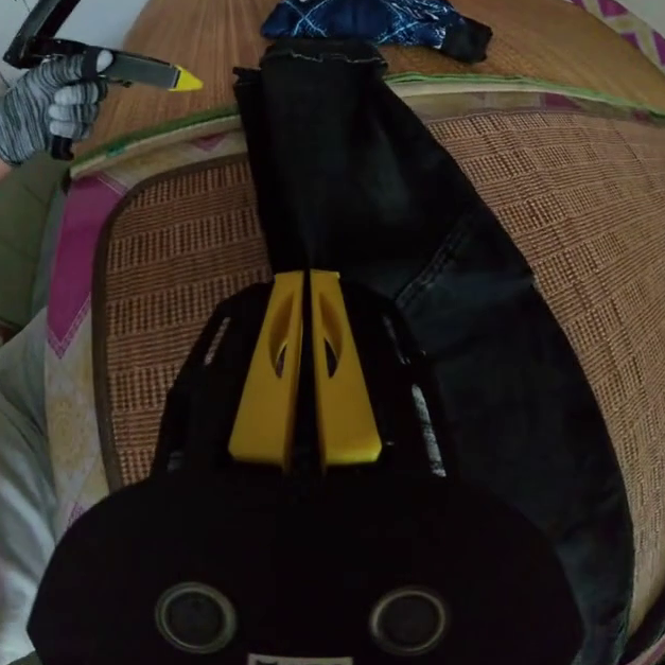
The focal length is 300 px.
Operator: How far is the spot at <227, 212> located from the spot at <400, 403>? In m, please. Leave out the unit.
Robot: 0.247
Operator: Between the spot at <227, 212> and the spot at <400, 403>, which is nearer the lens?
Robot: spot at <400, 403>
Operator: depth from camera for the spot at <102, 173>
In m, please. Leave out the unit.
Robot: 0.259
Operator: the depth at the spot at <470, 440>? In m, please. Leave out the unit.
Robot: 0.213
